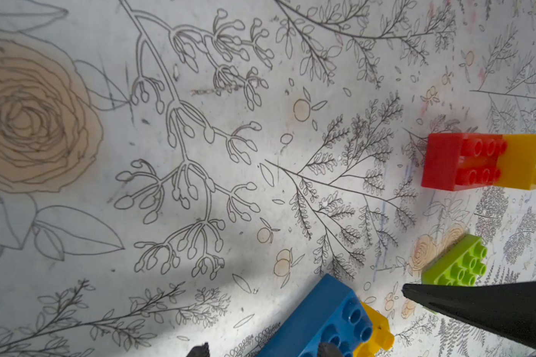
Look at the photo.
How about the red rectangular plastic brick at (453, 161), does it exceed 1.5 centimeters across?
Yes
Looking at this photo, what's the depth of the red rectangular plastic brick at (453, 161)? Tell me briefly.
Approximately 15.0 centimeters.
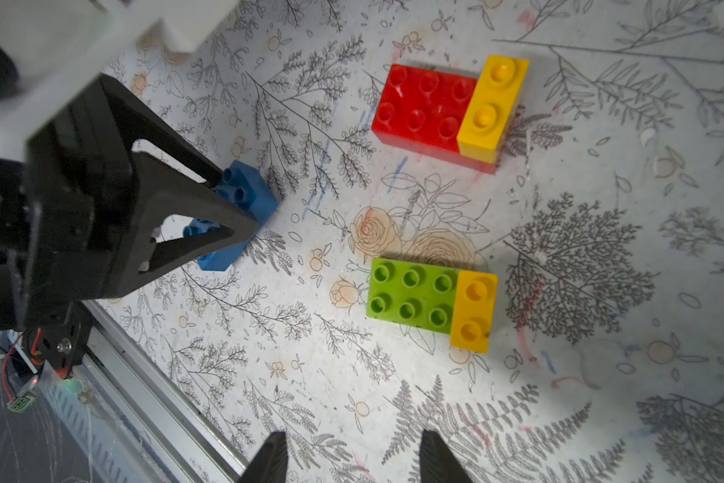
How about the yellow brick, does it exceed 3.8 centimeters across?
No
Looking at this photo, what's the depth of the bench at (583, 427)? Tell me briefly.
Approximately 14.1 centimeters.
